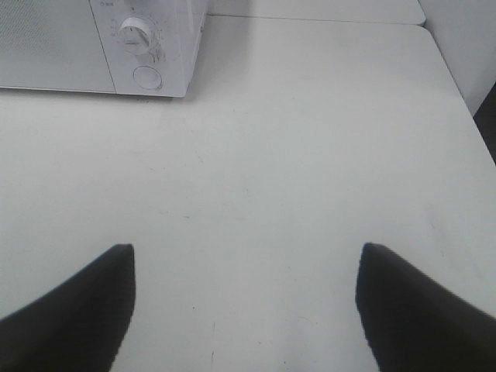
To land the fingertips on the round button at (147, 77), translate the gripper 11.9 cm left, 0.8 cm up and 40.5 cm forward.
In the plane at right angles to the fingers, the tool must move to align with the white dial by 11.4 cm left and 5.7 cm up.
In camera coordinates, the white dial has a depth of 43.1 cm.
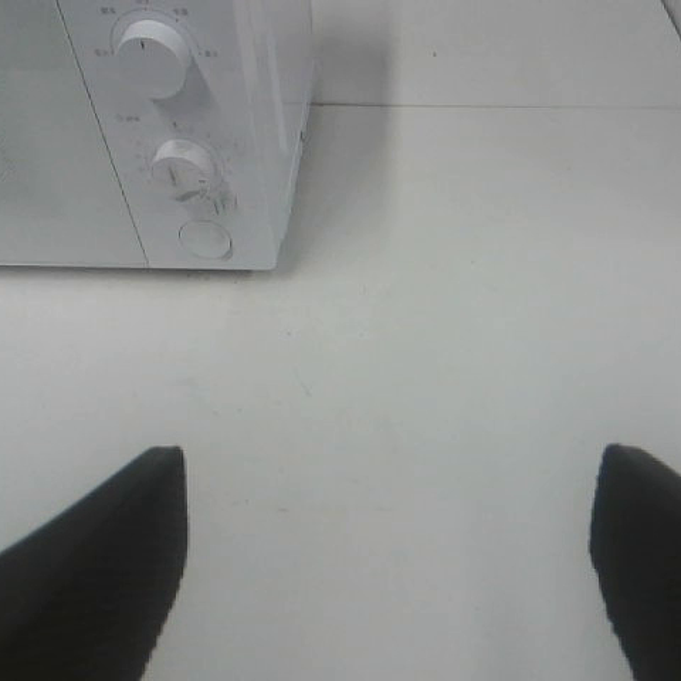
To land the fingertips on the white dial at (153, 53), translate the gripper 11.8 cm left, 6.6 cm up and 29.9 cm forward.
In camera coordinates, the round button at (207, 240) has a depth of 49.4 cm.
